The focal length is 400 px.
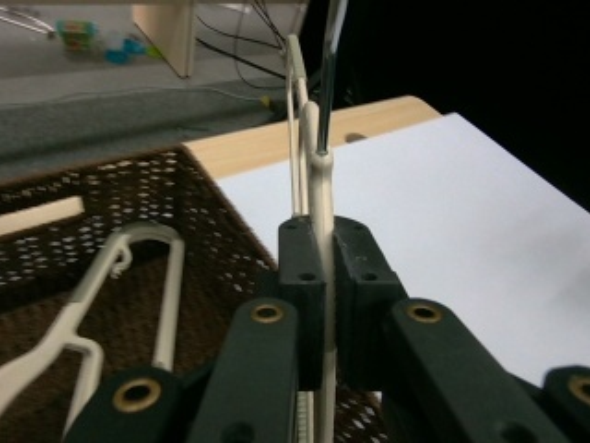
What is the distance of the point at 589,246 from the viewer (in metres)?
0.591

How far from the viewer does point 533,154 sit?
44.55 inches

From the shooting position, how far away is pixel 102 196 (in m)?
0.322

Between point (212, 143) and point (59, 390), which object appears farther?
point (212, 143)

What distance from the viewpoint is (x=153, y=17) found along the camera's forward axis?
6.225 ft

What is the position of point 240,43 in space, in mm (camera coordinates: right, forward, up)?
(-306, 2231, 997)

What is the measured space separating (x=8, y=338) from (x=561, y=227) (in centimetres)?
69.6

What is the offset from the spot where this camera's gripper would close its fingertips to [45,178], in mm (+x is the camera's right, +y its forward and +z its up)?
(-184, 164, 38)

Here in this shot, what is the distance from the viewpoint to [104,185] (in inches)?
12.38

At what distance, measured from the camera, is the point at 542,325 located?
1.522 ft

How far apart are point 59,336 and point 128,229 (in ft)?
0.386

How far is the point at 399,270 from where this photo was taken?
464 millimetres

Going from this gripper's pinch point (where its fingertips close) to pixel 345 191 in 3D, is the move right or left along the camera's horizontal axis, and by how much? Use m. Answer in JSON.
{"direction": "right", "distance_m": 0.059}

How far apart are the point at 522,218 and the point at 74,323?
0.592 m

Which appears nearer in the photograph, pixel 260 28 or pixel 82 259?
pixel 82 259

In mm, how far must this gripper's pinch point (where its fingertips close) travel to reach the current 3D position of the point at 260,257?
172

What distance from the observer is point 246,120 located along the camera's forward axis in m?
1.751

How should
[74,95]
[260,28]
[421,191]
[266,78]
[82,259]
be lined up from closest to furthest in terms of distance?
[82,259] < [421,191] < [74,95] < [266,78] < [260,28]

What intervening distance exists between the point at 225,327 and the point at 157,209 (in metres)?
0.126

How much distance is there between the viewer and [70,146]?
1.396 meters

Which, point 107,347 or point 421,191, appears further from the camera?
point 421,191

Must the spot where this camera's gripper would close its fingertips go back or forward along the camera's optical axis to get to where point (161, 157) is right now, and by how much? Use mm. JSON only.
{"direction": "forward", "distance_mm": 216}

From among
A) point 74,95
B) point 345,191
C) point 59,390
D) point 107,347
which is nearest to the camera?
point 59,390

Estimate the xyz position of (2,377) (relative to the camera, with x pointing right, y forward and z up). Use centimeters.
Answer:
(-16.9, 22.6, -9.0)

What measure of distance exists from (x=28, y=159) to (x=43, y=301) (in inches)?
48.25

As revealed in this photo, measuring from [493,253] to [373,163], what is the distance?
0.204 metres

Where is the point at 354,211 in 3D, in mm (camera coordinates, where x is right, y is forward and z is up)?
(76, 514, 13)
